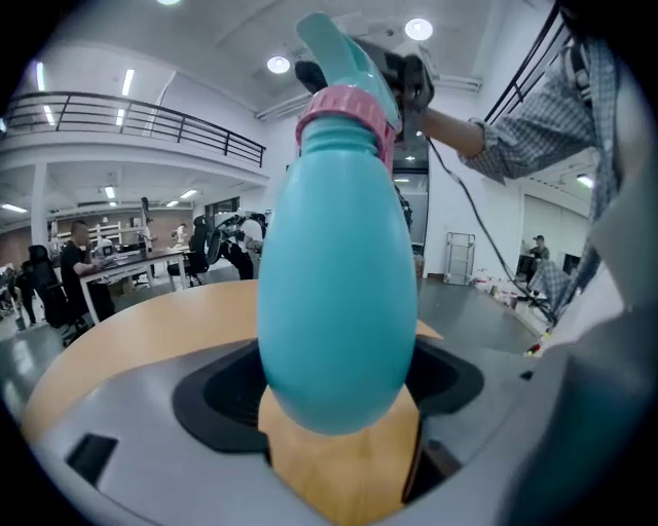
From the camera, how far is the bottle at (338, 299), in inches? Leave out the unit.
2.3
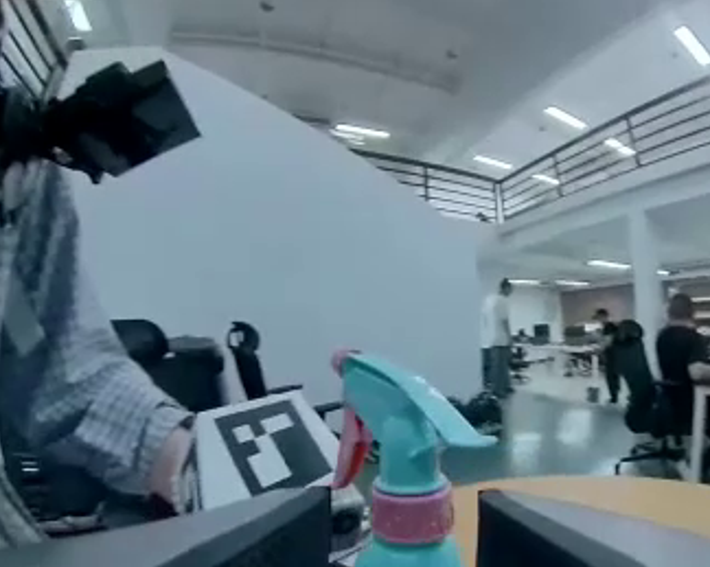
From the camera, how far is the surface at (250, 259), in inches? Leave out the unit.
96.2
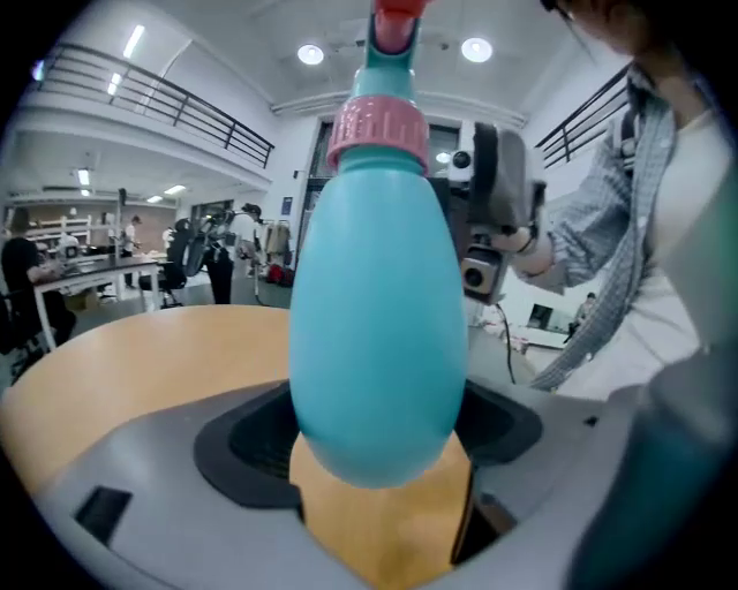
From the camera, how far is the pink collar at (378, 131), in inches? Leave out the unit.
1.8
